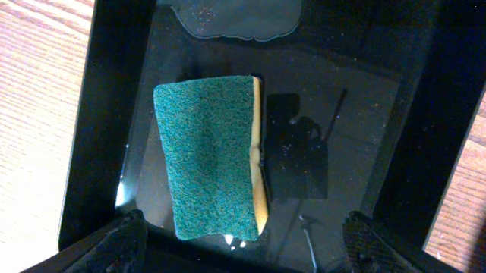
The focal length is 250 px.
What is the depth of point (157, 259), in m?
0.171
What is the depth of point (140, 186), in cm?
17.4
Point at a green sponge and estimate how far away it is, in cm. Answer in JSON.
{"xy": [206, 107], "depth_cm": 13.3}
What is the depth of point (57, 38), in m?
0.171
